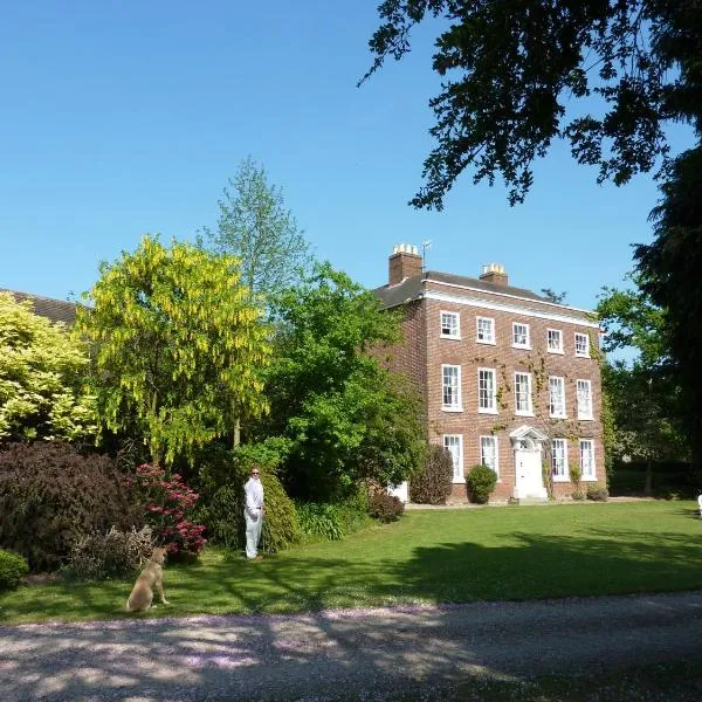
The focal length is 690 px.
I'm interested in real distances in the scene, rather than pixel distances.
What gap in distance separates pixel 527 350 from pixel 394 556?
22.9 metres

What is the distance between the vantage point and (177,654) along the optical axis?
6906mm

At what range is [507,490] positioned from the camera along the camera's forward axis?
109 ft

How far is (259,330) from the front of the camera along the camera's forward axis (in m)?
16.0

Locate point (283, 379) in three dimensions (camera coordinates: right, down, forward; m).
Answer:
(-1.74, 0.74, 17.78)

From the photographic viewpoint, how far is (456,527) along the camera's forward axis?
2053 centimetres

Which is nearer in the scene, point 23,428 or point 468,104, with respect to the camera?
point 468,104

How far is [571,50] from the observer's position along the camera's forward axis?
568 centimetres

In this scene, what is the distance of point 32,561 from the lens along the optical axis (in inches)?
466

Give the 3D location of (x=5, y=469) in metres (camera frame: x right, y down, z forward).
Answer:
(-6.14, 2.11, 12.19)

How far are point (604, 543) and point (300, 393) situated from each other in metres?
8.46

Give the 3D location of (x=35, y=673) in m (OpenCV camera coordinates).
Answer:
(-2.89, 2.96, 6.29)

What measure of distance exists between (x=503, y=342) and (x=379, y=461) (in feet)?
52.2

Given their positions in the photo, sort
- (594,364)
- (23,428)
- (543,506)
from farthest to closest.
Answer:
(594,364) > (543,506) > (23,428)

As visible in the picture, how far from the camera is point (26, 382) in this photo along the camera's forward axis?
14.0 meters

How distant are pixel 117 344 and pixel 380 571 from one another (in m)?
7.18

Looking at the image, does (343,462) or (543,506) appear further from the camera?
(543,506)

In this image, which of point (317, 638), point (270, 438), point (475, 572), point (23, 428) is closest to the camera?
point (317, 638)

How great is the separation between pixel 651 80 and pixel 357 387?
12.5 meters

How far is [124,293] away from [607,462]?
32.5 meters

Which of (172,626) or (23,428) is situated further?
(23,428)

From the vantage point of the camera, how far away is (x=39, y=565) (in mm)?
11828

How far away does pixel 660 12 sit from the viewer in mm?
5289
